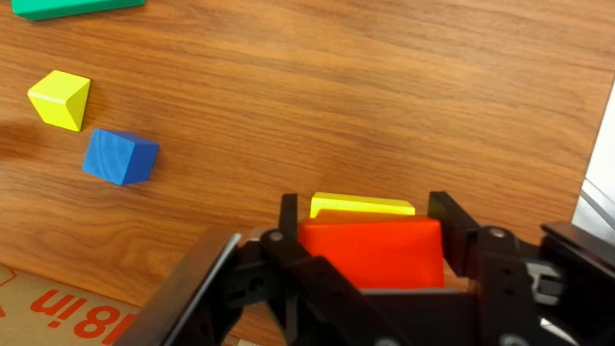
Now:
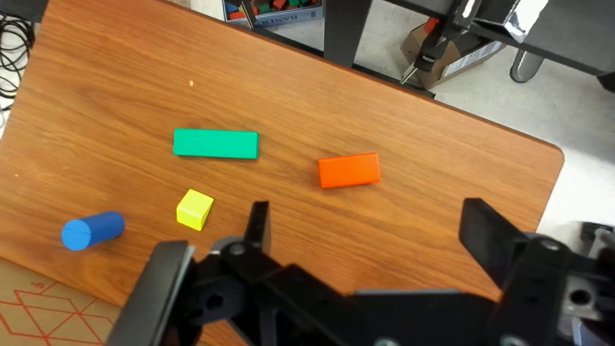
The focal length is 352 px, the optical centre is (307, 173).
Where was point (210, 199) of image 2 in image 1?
[86, 81]
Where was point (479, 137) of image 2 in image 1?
out of view
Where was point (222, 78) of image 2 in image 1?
out of view
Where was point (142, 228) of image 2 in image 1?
[1, 142]
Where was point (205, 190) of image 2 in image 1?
[77, 69]
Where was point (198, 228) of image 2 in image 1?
[75, 127]
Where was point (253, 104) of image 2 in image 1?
out of view
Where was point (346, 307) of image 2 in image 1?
on the gripper
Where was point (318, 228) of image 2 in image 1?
[251, 97]
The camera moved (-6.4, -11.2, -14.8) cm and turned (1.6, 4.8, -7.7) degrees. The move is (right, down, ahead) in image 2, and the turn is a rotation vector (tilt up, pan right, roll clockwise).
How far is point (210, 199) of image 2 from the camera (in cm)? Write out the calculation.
Match in image 1: (86, 81)
Lens distortion: small
Without the rotation = (86, 81) rotated by (-1.6, -4.8, 7.7) degrees = (59, 54)
Parallax in x = 59 - 210 = -151 px
Pixels from centre = 59 - 307 = -248 px
Depth = (focal length · move right - pixels from centre · move ahead) / parallax = (352 · (-6.4) - (-248) · (-14.8)) / (-151) = (-2252.8 - 3670.4) / (-151) = -5923.2 / (-151) = 39.2 cm
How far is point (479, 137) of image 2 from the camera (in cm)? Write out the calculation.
Match in image 1: out of view, so can't triangulate
Depth by eye ≈ 37.6 cm
